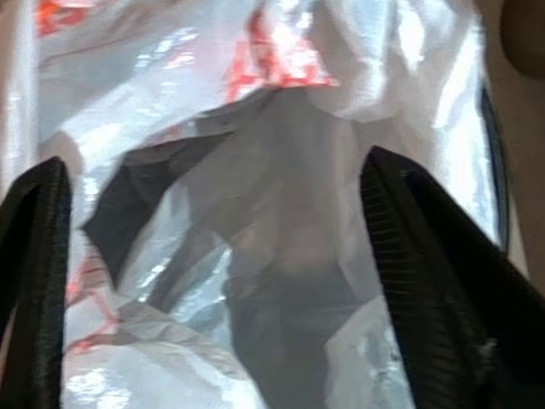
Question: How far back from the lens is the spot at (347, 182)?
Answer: about 32.5 centimeters

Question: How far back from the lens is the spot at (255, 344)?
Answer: about 33.8 centimeters

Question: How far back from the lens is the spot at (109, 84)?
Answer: about 21.5 centimeters

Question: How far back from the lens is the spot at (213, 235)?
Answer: about 35.2 centimeters

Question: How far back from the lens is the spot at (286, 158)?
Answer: about 34.9 centimeters

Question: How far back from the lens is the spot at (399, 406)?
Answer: about 29.4 centimeters

